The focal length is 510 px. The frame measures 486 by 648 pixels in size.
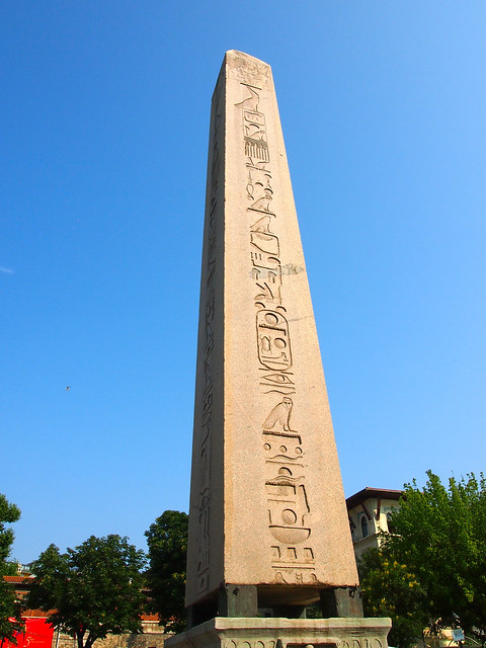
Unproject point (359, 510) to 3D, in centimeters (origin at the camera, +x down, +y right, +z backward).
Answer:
(966, 605, -2645)

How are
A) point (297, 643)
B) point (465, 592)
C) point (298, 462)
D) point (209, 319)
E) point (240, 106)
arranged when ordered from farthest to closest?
1. point (465, 592)
2. point (240, 106)
3. point (209, 319)
4. point (298, 462)
5. point (297, 643)

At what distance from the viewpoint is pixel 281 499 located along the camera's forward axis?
4484mm

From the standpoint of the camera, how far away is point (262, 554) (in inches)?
162

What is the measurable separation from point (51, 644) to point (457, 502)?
18466mm

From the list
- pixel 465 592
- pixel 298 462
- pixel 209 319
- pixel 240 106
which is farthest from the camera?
pixel 465 592

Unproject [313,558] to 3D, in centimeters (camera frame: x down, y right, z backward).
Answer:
(195, 58, -425)

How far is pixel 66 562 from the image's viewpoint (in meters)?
21.5

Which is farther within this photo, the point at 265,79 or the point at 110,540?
the point at 110,540

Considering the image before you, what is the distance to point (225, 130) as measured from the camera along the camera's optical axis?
24.2 ft

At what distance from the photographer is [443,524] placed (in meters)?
15.8

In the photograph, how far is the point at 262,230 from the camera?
21.1ft

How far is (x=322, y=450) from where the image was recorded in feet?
16.4

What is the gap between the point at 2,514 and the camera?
57.0 ft

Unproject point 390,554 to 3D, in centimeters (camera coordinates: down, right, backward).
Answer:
(829, 530, -1842)

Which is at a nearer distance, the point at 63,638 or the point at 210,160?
the point at 210,160

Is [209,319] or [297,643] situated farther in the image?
[209,319]

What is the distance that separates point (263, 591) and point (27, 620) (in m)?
22.8

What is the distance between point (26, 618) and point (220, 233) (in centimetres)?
2294

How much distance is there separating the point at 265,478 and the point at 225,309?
1876 millimetres

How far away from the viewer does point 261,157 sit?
23.9 ft

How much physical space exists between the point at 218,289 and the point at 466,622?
14.6 m

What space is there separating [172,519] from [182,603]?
13.4 feet
